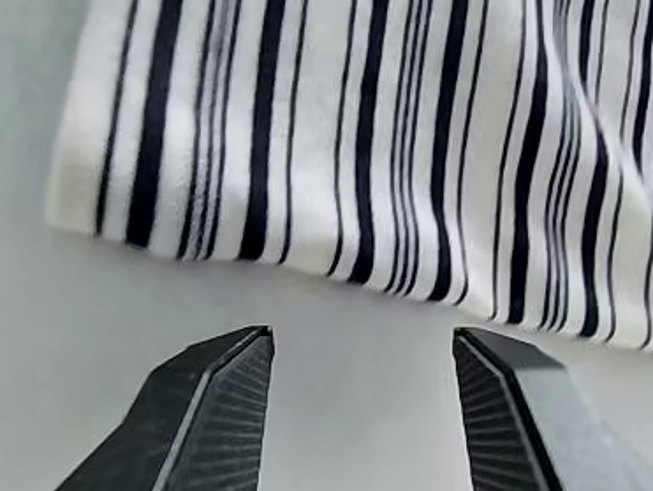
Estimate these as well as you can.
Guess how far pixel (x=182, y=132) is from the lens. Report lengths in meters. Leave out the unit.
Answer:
0.094
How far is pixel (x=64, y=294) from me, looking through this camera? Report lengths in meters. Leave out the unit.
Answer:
0.096
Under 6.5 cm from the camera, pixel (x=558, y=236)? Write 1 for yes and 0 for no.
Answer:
0
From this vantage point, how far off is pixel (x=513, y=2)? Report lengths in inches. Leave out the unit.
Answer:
4.6
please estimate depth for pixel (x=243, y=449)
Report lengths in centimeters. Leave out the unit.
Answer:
8.0
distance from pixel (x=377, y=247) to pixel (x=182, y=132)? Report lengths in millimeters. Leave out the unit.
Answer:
41
